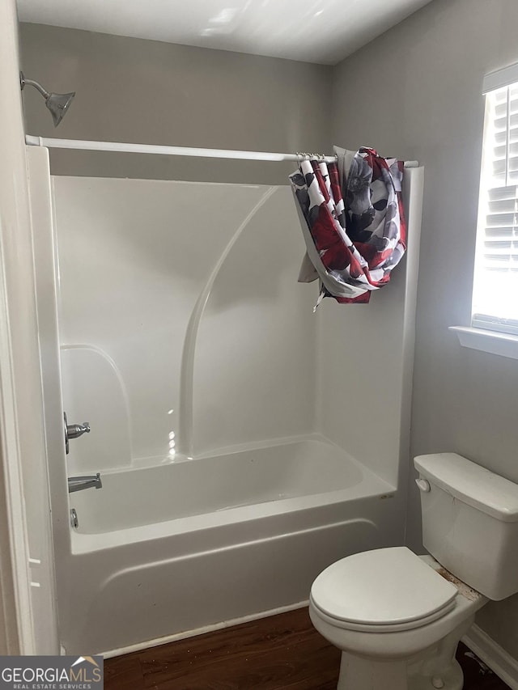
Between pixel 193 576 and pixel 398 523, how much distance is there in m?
0.93

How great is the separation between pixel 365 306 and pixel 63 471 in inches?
56.2

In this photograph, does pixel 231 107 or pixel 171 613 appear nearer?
pixel 171 613

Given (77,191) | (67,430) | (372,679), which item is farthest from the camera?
(77,191)

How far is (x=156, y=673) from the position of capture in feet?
6.07

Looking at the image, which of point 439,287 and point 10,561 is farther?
point 439,287

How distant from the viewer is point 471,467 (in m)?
1.86

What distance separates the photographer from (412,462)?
227 centimetres

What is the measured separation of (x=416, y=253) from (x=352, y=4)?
100cm

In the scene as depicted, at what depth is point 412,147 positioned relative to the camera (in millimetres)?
2145

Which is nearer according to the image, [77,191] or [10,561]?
[10,561]

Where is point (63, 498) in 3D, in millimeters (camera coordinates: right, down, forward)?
(-696, 547, 1867)

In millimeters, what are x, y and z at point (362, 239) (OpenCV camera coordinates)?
(393, -404, 1999)

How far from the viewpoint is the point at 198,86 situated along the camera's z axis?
2.56 m

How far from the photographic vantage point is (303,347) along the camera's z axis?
282 cm

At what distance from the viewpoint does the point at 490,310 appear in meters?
1.84

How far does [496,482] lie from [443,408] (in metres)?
0.38

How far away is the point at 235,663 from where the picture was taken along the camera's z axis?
1.89 m

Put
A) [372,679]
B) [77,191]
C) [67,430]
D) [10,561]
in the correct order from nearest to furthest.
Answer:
1. [10,561]
2. [372,679]
3. [67,430]
4. [77,191]

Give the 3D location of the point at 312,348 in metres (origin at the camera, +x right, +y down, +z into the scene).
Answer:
(0.29, 0.02, 2.84)

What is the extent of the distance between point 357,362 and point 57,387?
1.35 metres

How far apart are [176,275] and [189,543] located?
3.99ft

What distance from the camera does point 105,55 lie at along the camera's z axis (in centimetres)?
239
